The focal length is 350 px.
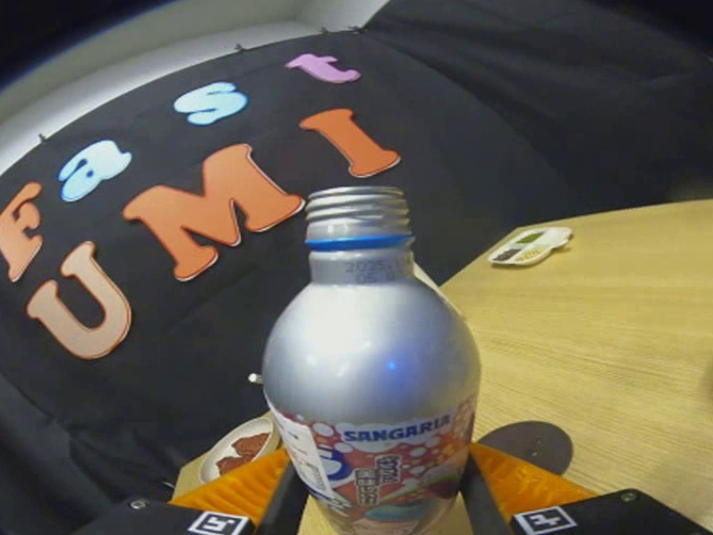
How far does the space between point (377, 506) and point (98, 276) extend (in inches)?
27.95

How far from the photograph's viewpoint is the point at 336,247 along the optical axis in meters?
0.091

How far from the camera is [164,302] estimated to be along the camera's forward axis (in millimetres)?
597

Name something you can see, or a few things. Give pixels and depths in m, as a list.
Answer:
- wooden table (617, 355): 0.200 m
- round coaster (539, 449): 0.174 m
- silver aluminium bottle (370, 355): 0.079 m

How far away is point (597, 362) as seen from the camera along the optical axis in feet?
0.685

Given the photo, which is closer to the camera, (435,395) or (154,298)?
(435,395)

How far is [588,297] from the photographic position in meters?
0.286

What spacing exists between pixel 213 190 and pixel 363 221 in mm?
619

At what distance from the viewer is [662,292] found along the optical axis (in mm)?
219

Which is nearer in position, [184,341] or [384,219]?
[384,219]

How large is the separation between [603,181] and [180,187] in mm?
860

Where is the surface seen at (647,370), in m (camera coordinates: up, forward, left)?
(-0.069, 0.167, -0.200)

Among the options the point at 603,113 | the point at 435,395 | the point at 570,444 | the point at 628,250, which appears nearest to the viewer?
the point at 435,395

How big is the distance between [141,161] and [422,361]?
737 mm

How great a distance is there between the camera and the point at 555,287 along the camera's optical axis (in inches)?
13.54

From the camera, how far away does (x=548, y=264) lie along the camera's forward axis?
40.3cm

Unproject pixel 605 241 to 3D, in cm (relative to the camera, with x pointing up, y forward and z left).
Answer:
(5.4, 36.1, -31.1)

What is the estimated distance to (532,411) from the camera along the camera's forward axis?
0.690 feet
